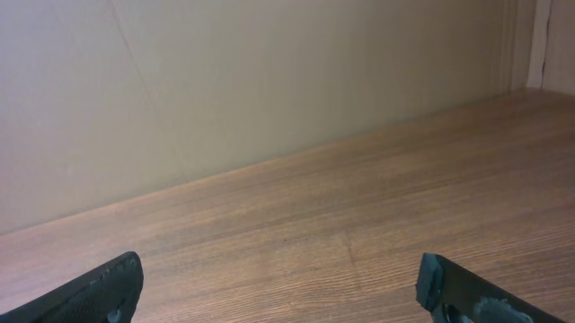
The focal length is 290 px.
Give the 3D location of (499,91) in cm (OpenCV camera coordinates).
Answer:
(45.3, -14.5, 60.6)

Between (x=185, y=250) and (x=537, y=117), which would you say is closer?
(x=185, y=250)

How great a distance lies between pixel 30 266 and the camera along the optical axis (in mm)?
507

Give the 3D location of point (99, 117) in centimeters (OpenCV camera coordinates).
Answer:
(-37.3, -8.6, 58.2)

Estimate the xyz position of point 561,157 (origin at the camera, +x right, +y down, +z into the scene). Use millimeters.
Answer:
(367, -4, 381)

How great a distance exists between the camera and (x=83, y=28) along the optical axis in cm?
51.5

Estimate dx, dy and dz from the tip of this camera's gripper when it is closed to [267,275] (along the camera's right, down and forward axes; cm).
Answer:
(-2.0, 10.0, 24.6)

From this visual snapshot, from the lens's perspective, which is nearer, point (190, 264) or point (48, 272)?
point (190, 264)

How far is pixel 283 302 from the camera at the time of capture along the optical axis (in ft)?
0.988

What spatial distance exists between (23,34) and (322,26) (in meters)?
0.536

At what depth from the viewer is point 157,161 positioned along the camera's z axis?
62.9 cm

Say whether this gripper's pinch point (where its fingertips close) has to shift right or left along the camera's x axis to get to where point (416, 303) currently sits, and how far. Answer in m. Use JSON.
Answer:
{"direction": "right", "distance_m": 0.120}

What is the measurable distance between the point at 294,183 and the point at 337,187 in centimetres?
8.4

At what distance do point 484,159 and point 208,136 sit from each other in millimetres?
493

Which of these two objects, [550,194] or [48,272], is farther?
[48,272]

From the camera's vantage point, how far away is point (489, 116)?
0.535m

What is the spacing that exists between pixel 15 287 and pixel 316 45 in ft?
2.142

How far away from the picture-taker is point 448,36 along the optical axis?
557 millimetres

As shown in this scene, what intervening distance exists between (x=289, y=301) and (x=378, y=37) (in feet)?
1.599

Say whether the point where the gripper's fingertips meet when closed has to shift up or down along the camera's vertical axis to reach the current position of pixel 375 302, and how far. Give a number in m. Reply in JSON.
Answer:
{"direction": "down", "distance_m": 0.099}

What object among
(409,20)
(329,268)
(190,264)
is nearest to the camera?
(329,268)

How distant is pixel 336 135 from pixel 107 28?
0.480m

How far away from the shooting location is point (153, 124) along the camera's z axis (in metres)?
0.594

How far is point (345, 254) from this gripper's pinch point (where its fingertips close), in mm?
262

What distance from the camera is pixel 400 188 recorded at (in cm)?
41.6

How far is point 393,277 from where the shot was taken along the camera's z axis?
0.292 meters

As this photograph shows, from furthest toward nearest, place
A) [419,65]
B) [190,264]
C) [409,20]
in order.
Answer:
[419,65]
[409,20]
[190,264]
